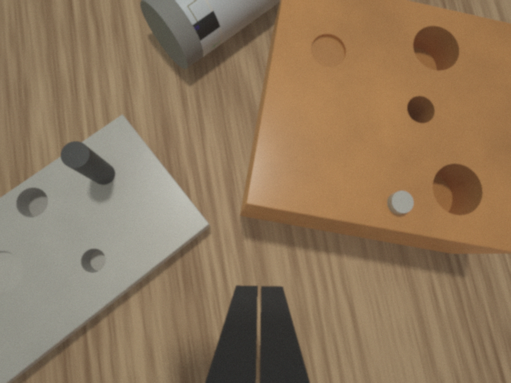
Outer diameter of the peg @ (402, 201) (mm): 13
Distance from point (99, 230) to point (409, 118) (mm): 216
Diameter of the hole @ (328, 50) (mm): 23
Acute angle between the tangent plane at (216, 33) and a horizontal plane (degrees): 73
